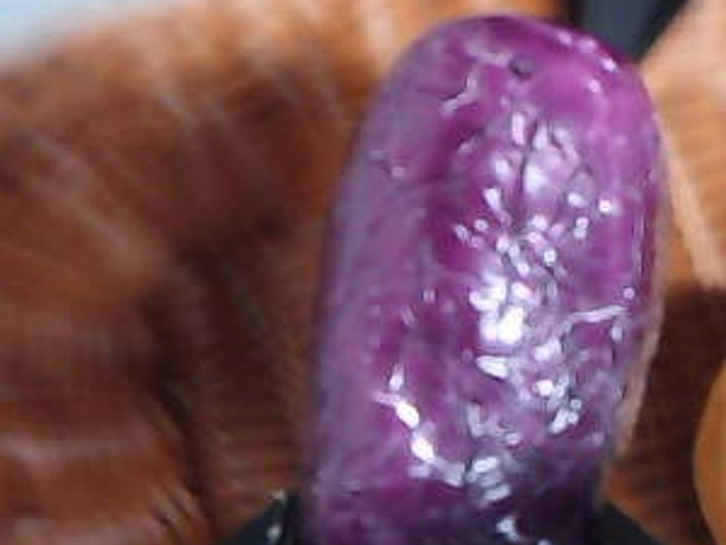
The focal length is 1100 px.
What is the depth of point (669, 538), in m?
0.236
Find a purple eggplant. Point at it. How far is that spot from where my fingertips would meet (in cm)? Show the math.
Where the fingertips would meet: at (436, 529), depth ≈ 13.3 cm
Purple eggplant: at (492, 303), depth ≈ 9.9 cm
Ahead = object depth − fingertip depth = 9.9 − 13.3 = -3.4 cm
Right of the fingertips ≈ 0.5 cm
Down from the fingertips ≈ -2.7 cm
Distance = √(ahead² + right² + down²) = √((-3.4)² + 0.5² + (-2.7)²) = 4.4 cm
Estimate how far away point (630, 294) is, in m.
0.104
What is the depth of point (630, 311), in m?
0.105
